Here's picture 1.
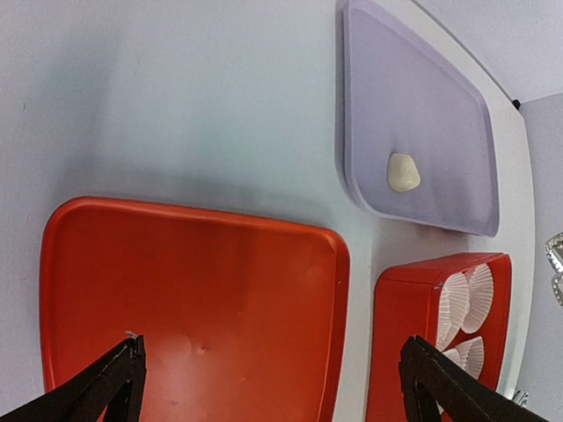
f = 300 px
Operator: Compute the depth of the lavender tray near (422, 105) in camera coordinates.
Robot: 28 cm
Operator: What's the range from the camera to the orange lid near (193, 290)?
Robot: 16 cm
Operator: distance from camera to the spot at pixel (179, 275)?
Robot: 15 cm
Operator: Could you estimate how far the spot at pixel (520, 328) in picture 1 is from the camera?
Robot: 44 cm
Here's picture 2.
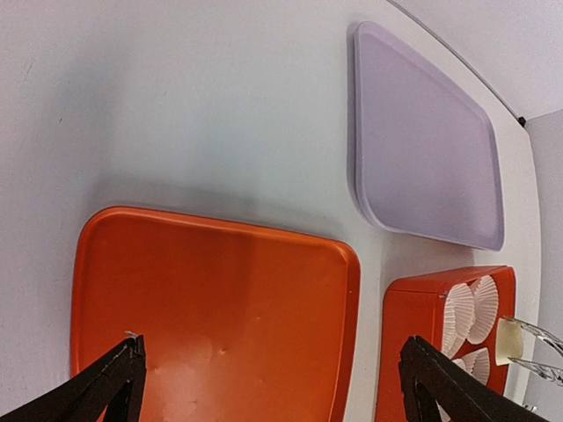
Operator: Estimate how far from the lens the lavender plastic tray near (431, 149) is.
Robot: 29 cm
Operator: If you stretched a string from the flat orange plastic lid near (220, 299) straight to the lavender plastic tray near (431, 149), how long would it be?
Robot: 26 cm
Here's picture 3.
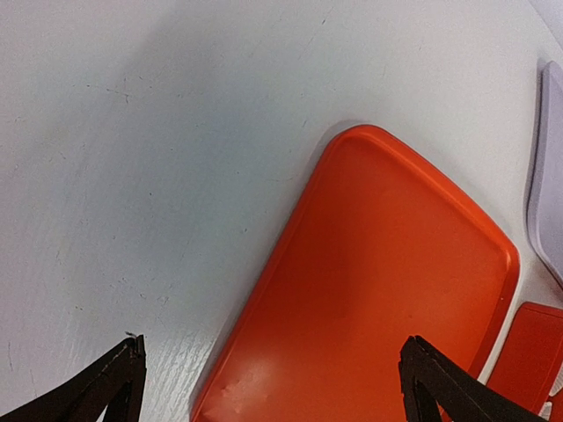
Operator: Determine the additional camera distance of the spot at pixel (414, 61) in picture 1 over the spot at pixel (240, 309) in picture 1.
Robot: 12 cm
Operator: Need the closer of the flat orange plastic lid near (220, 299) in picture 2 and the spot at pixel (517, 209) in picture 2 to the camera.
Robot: the flat orange plastic lid near (220, 299) in picture 2
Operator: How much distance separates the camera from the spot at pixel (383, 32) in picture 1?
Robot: 26 cm
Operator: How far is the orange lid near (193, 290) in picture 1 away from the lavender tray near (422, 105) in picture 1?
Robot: 28 cm
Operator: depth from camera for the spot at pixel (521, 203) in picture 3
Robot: 18 cm
